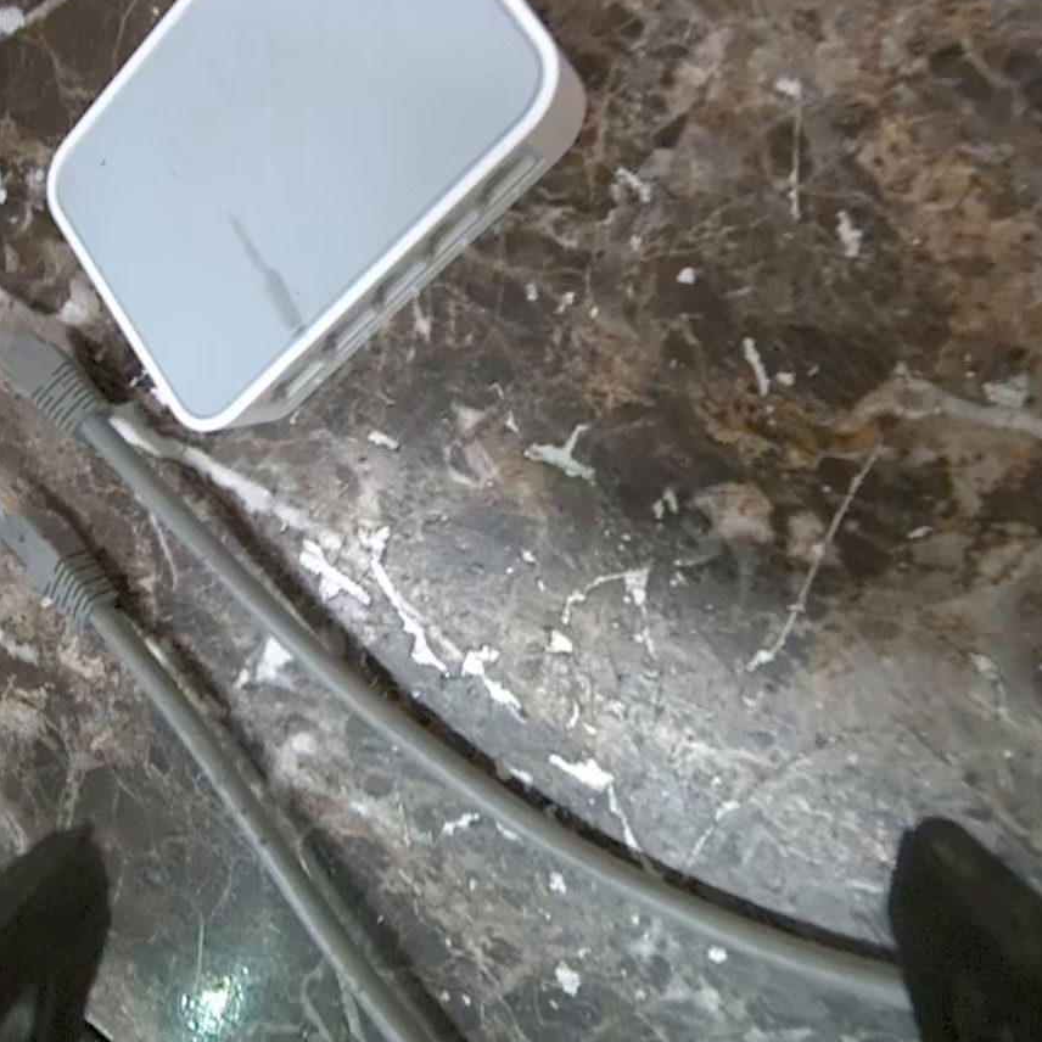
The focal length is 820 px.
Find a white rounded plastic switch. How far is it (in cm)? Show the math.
Position in the image: (296, 96)
Edges: (173, 5), (435, 275)
Size in pixels = √((435 - 173)² + (275 - 5)²) = 376 px
Real size ≈ 7.5 cm
Distance = focal length · real size / size in pixels = 820 · 7.5 / 376 = 16.4 cm
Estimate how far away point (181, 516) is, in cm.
18.7
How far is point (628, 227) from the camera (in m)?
0.160
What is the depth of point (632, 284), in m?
0.160
